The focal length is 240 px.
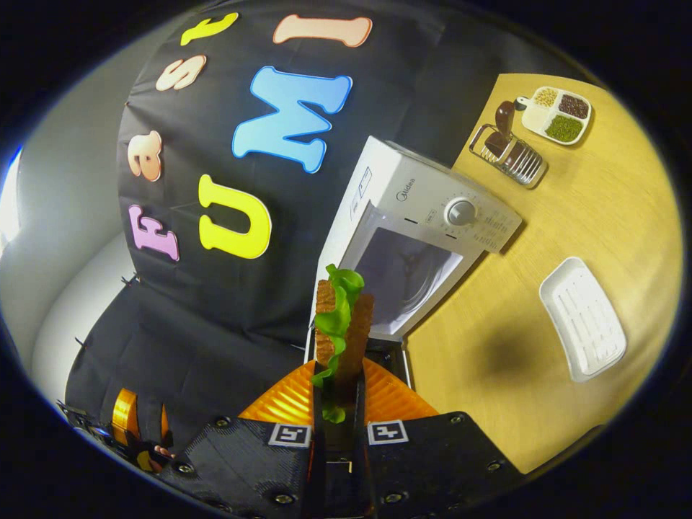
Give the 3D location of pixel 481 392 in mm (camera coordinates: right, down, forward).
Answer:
(221, 238, 262)

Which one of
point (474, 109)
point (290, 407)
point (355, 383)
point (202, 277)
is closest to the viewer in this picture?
point (290, 407)

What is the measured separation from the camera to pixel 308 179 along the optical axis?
62.0 cm

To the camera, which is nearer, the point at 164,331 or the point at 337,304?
the point at 337,304

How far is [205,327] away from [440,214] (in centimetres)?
114.6

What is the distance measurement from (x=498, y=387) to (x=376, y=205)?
352 millimetres

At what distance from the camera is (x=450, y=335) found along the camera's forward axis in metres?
0.404

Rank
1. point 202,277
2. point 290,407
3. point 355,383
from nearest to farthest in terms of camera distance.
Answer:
point 290,407, point 355,383, point 202,277

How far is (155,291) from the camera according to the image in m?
0.933

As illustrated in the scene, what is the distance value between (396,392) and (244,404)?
140.9 centimetres

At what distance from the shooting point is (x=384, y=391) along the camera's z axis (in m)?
0.093

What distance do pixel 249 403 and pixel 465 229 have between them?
4.684 feet

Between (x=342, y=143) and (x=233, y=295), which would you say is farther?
(x=233, y=295)

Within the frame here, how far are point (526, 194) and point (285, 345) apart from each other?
1.043 meters

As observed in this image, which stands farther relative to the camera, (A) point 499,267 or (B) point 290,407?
(A) point 499,267

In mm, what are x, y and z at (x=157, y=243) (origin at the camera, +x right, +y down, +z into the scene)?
(-828, -88, 763)

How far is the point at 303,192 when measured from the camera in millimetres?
648

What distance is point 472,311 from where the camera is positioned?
1.207ft

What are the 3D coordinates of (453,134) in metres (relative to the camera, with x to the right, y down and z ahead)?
(0.293, -0.384, 0.488)

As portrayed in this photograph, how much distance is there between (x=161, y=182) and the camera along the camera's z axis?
59.5 cm

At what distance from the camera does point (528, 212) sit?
28.1 cm

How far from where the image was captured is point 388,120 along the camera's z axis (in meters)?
0.498

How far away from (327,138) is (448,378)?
0.703 metres
